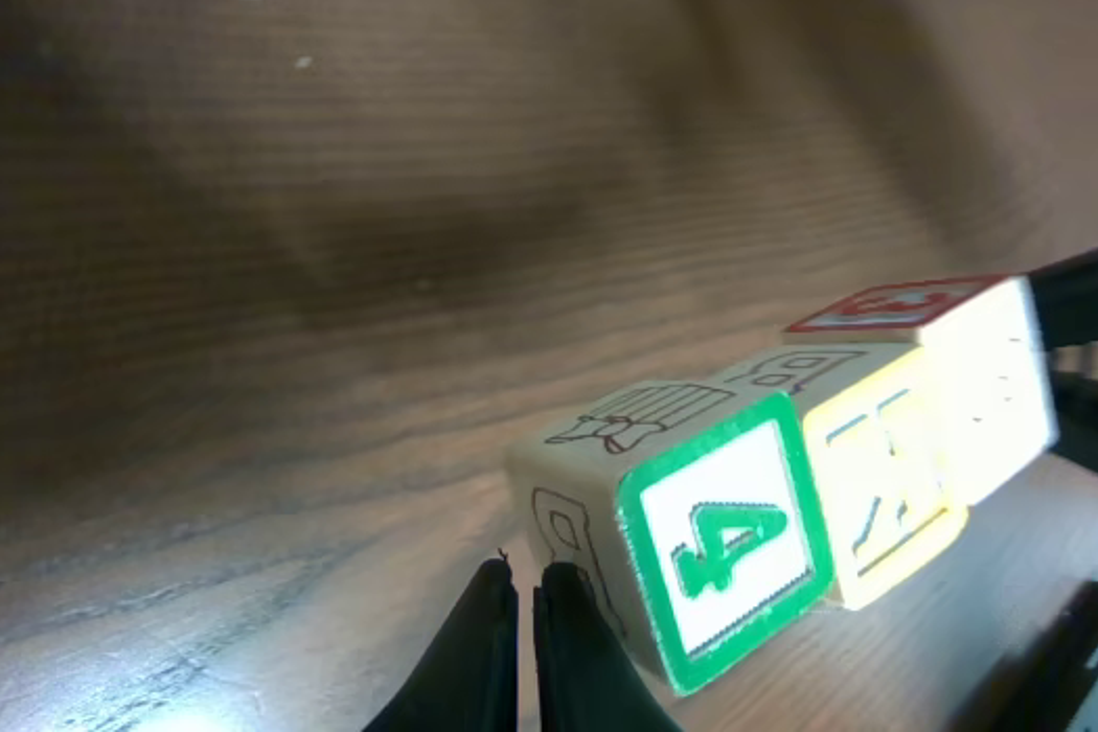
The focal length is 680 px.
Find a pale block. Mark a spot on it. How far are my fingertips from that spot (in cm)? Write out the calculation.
Where the fingertips would meet: at (521, 598), depth: about 9.5 cm
Pale block: at (664, 488), depth: about 8.0 cm
Ahead = object depth - fingertip depth = 8.0 - 9.5 = -1.5 cm
Right of the fingertips: about 1.7 cm
Down from the fingertips: about -1.8 cm
Total distance = sqrt(ahead^2 + right^2 + down^2) = sqrt((-1.5)^2 + 1.7^2 + (-1.8)^2) = 2.9 cm
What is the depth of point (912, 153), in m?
0.33
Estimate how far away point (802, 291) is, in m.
0.27
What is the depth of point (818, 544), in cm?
9.2
